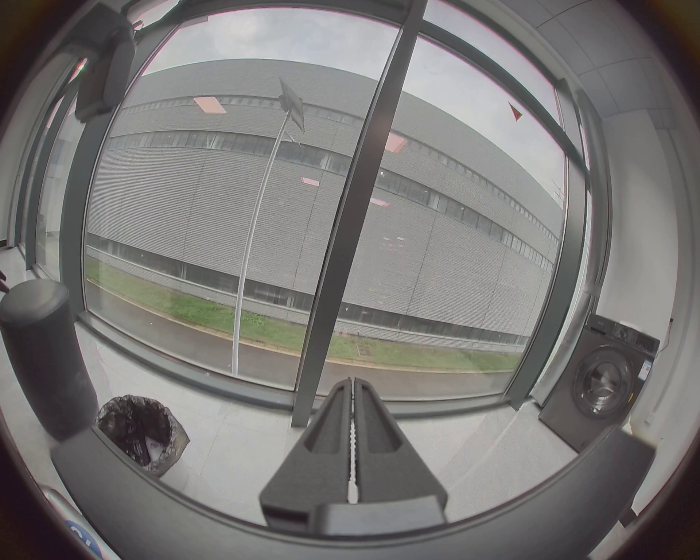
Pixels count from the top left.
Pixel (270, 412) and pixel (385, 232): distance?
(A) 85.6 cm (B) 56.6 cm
A
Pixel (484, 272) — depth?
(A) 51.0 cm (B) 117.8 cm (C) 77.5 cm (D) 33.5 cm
C
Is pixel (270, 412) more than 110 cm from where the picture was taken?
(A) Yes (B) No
B
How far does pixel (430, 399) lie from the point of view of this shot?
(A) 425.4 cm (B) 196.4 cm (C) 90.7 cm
C
